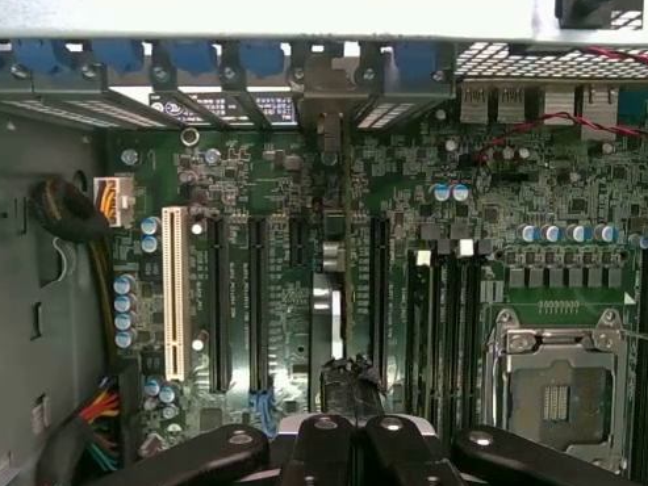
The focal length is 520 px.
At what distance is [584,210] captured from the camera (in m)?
0.267

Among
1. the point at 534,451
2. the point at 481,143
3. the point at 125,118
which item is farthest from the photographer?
the point at 481,143

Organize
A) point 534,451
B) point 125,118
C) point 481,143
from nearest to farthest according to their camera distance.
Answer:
1. point 534,451
2. point 125,118
3. point 481,143

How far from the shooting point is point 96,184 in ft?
0.771

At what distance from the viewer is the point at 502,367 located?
10.70 inches

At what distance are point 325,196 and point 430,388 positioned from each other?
0.114m

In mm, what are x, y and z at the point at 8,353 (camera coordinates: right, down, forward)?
(-115, 41, 189)

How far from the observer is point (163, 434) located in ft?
0.898

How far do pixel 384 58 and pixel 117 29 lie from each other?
0.074 meters

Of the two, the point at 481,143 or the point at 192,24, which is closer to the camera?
the point at 192,24

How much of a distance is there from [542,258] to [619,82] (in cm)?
9.2

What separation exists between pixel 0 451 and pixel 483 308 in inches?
8.63

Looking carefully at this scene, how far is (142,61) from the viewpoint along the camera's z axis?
0.469 ft

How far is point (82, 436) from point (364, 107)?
17.8 centimetres

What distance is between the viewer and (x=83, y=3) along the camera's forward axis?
0.351 ft

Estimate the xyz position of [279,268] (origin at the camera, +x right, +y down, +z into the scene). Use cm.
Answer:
(-2.3, 1.3, 26.6)

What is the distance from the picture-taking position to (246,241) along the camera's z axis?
26.4 cm

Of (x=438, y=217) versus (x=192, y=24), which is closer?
(x=192, y=24)

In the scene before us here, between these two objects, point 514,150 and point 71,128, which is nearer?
point 71,128

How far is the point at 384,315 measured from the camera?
268mm

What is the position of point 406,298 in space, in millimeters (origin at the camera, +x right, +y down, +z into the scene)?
(43, 29, 269)

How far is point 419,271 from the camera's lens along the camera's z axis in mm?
254

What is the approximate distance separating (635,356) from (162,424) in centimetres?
25.3
